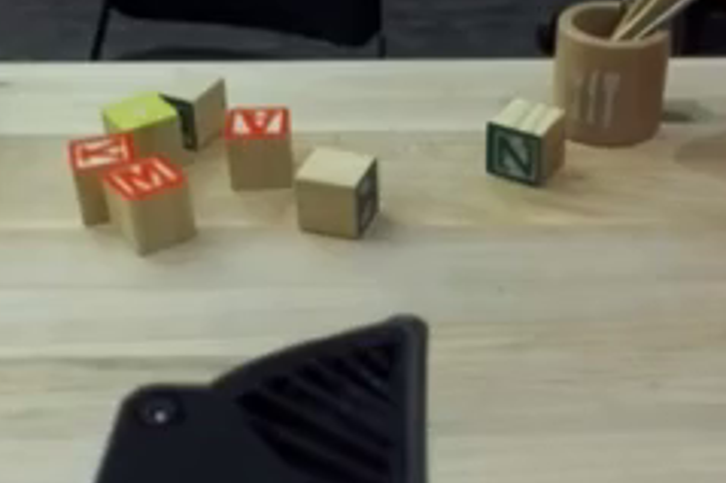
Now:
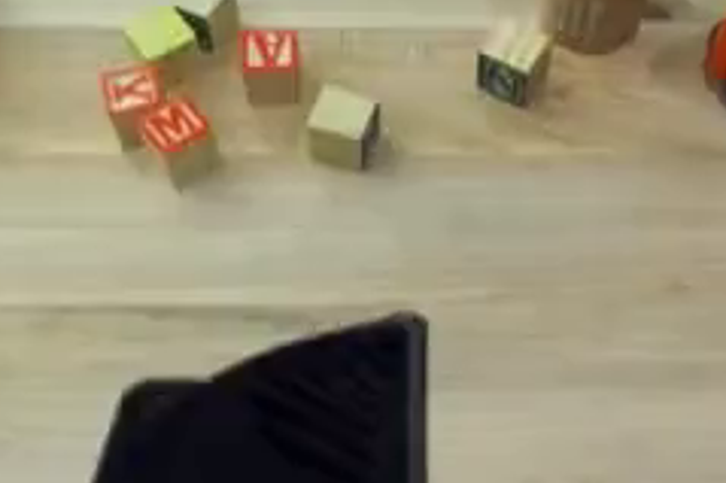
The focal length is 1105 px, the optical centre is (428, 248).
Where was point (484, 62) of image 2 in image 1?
[494, 132]
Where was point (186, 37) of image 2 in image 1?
[168, 115]
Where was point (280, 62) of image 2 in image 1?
[269, 131]
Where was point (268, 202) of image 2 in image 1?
[246, 265]
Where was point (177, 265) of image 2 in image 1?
[131, 320]
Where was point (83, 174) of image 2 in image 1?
[36, 245]
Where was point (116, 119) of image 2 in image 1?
[80, 179]
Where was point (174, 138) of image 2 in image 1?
[142, 187]
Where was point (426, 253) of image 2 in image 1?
[430, 307]
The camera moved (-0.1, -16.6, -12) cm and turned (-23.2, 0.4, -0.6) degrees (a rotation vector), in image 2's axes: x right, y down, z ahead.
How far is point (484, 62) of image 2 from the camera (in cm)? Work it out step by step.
Match in image 1: (494, 132)
Lens distortion: small
With the camera's turn undone = (494, 132) rotated by (23.2, -0.4, 0.6) degrees = (499, -368)
Shift in y = -368 - 62 = -430 px
Pixels from centre = -368 - 248 = -616 px
Depth = (focal length × move down - pixels from centre × move ahead) / shift = (1105 × (-16.6) - (-616) × (-12)) / (-430) = (-18343 - 7392) / (-430) = -25735 / (-430) = 59.8 cm
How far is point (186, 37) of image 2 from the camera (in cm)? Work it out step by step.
Match in image 1: (168, 115)
Lens distortion: small
With the camera's turn undone = (168, 115) rotated by (23.2, -0.4, 0.6) degrees = (125, -396)
Shift in y = -396 - 37 = -433 px
Pixels from centre = -396 - 248 = -644 px
Depth = (focal length × move down - pixels from centre × move ahead) / shift = (1105 × (-16.6) - (-644) × (-12)) / (-433) = (-18343 - 7728) / (-433) = -26071 / (-433) = 60.2 cm
